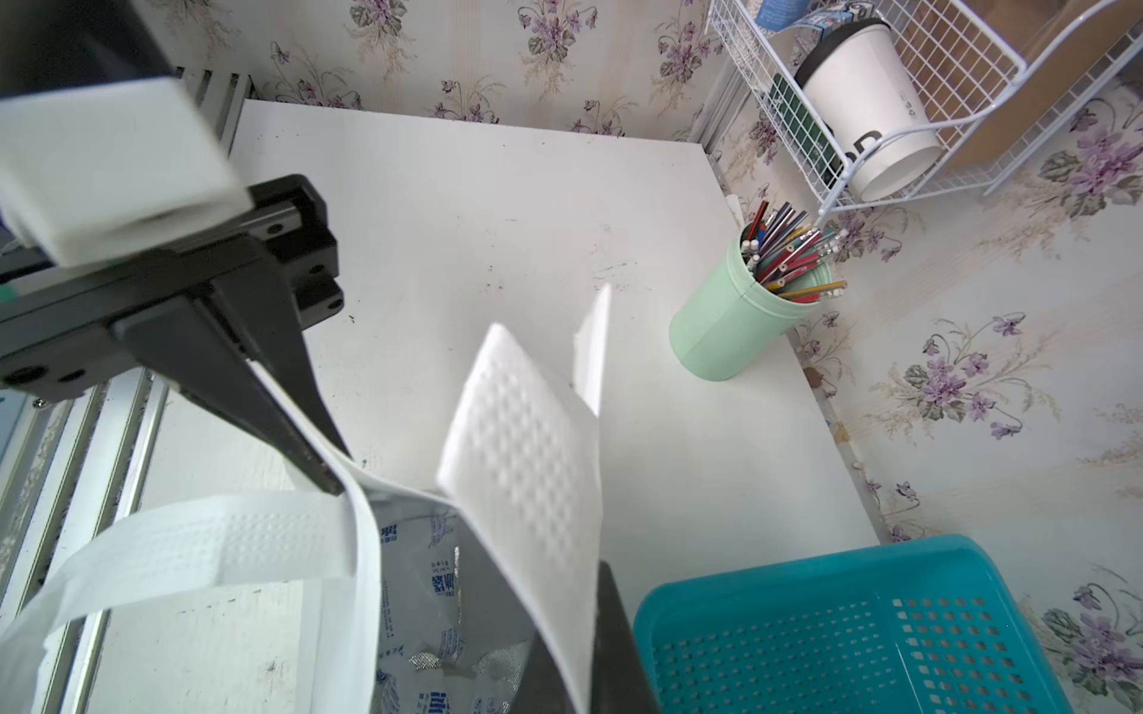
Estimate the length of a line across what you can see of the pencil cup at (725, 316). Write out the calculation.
Physical span ≈ 9.2 cm
Edges: (695, 292), (765, 347)
Apparent span = √((765 − 695)² + (347 − 292)²) = 89 px
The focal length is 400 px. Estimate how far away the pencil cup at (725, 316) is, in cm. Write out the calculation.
Distance = focal length × physical span / apparent span = 400 × 9.2 / 89 = 41.3 cm
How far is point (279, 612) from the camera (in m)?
0.309
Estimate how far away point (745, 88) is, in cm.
67.3
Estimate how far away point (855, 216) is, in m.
0.523
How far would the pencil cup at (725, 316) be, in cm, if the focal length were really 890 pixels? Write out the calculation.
Distance = focal length × physical span / apparent span = 890 × 9.2 / 89 = 92.0 cm
